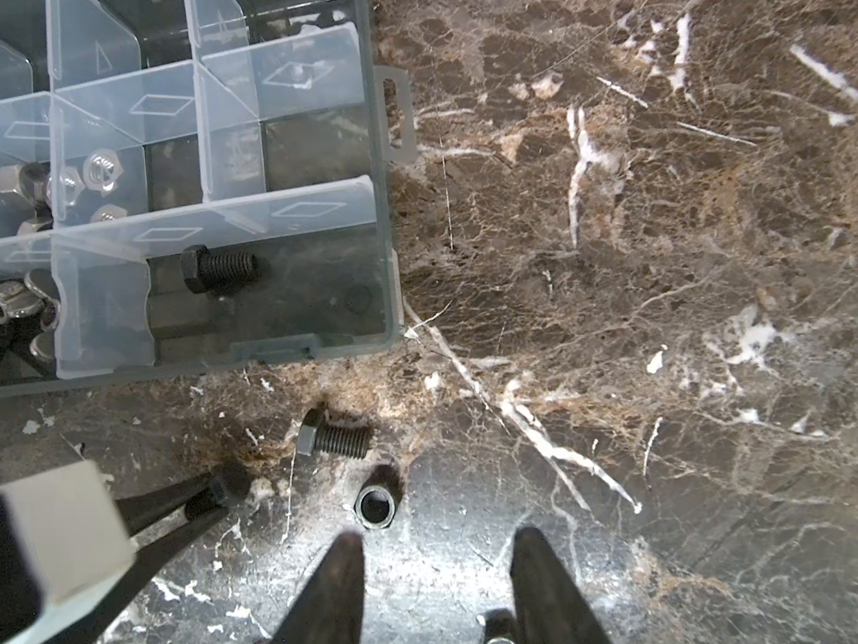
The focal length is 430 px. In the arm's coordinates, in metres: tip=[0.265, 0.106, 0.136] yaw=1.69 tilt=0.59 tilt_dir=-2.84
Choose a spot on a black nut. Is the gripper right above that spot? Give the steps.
Black nut: at (375, 504)
Going straight down, the gripper lands at: (469, 446)
Gap right in the image ≈ -0.048 m
Gap up in the image ≈ -0.028 m
Image right, in the arm's axes = (cos(yaw), sin(yaw)) = (cos(1.69), sin(1.69)) = (-0.119, 0.993)
Image up, in the arm's axes = (-sin(yaw), cos(yaw)) = (-0.993, -0.119)
Move = gap right × image right + gap up × image up = -0.048 × (-0.119, 0.993) + (-0.028) × (-0.993, -0.119) = (0.034, -0.044) m
New position = tip + move = (0.265, 0.106) + (0.034, -0.044) = (0.299, 0.062) m
Length of the move = √(0.034² + (-0.044)²) = 0.056 m
Lined up (within 0.02 m)? 0.056 ≥ 0.02, so no
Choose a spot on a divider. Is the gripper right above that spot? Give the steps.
Divider: at (106, 302)
Going straight down, the gripper lands at: (469, 446)
Gap right in the image ≈ -0.178 m
Gap up in the image ≈ 0.067 m
Image right, in the arm's axes = (cos(yaw), sin(yaw)) = (cos(1.69), sin(1.69)) = (-0.119, 0.993)
Image up, in the arm's axes = (-sin(yaw), cos(yaw)) = (-0.993, -0.119)
Move = gap right × image right + gap up × image up = -0.178 × (-0.119, 0.993) + 0.067 × (-0.993, -0.119) = (-0.045, -0.185) m
New position = tip + move = (0.265, 0.106) + (-0.045, -0.185) = (0.220, -0.079) m
Length of the move = √((-0.045)² + (-0.185)²) = 0.190 m
Lined up (within 0.02 m)? 0.190 ≥ 0.02, so no
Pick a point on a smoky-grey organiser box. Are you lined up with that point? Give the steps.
Smoky-grey organiser box: at (382, 245)
Going straight down, the gripper lands at: (469, 446)
Gap right in the image ≈ -0.035 m
Gap up in the image ≈ 0.087 m
Image right, in the arm's axes = (cos(yaw), sin(yaw)) = (cos(1.69), sin(1.69)) = (-0.119, 0.993)
Image up, in the arm's axes = (-sin(yaw), cos(yaw)) = (-0.993, -0.119)
Move = gap right × image right + gap up × image up = -0.035 × (-0.119, 0.993) + 0.087 × (-0.993, -0.119) = (-0.082, -0.045) m
New position = tip + move = (0.265, 0.106) + (-0.082, -0.045) = (0.183, 0.061) m
Length of the move = √((-0.082)² + (-0.045)²) = 0.094 m
Lined up (within 0.02 m)? 0.094 ≥ 0.02, so no
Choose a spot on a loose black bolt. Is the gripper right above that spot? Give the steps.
Loose black bolt: at (335, 441)
Going straight down, the gripper lands at: (469, 446)
Gap right in the image ≈ -0.067 m
Gap up in the image ≈ 0.003 m
Image right, in the arm's axes = (cos(yaw), sin(yaw)) = (cos(1.69), sin(1.69)) = (-0.119, 0.993)
Image up, in the arm's axes = (-sin(yaw), cos(yaw)) = (-0.993, -0.119)
Move = gap right × image right + gap up × image up = -0.067 × (-0.119, 0.993) + 0.003 × (-0.993, -0.119) = (0.005, -0.067) m
New position = tip + move = (0.265, 0.106) + (0.005, -0.067) = (0.270, 0.039) m
Length of the move = √(0.005² + (-0.067)²) = 0.067 m
Lined up (within 0.02 m)? 0.067 ≥ 0.02, so no
